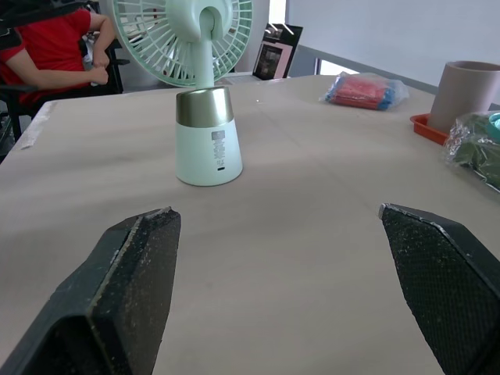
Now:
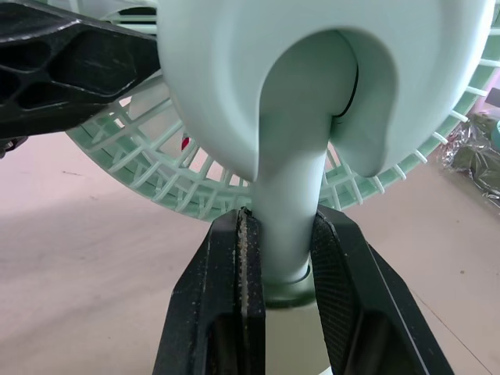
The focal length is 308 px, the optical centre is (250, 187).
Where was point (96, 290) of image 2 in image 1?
hidden
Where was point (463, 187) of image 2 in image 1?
[465, 177]
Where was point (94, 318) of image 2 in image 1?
hidden
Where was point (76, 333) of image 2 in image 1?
hidden
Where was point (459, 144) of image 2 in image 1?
[461, 139]
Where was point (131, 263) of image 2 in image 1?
hidden
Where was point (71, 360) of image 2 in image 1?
hidden
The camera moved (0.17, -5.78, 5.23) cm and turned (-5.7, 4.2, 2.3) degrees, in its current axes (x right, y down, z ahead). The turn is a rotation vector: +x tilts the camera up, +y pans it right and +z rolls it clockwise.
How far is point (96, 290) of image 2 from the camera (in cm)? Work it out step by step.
Match in image 1: hidden, so can't triangulate
Depth by eye ≈ 22.0 cm
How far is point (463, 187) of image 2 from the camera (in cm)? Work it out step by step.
Match in image 1: (465, 177)
Lens distortion: small
With the camera's turn undone = (465, 177) rotated by (5.7, -4.2, -2.3) degrees = (434, 139)
Parallax in y = 139 − 187 = -48 px
Pixels from centre = 139 − 187 = -48 px
Depth = (focal length × move down − pixels from centre × move ahead) / parallax = (308 × (-5.78) − (-48) × 5.23) / (-48) = (-1780.24 − (-251.04)) / (-48) = -1529.2 / (-48) = 31.9 cm
